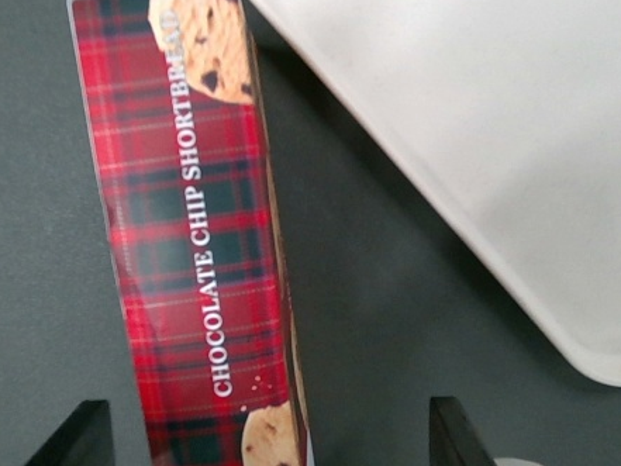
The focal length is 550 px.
1. Tell me which of the point at <431, 230> and the red cookie box at <202, 276> is more distant from the lens.
point at <431, 230>
2. Can you measure the point at <142, 392> to the red cookie box at <202, 276>? Use centimeters.
3.2
3. How far back from the lens is the point at <142, 392>? Use centimeters.
13.3
4. Work out whether the point at <240, 65> or the point at <582, 339> is the more distant one.
point at <582, 339>
5. How much is the distance from the point at <582, 339> to the point at <431, 230>? Use centimeters.
7.7
6. Give the depth of the point at <449, 17> relative to the camera. Use centimeters.
20.6
7. What's the range from the camera to the point at <144, 354>? Use centimeters.
13.1
8. Find the depth of the point at <183, 378>. Use centimeters.
13.2
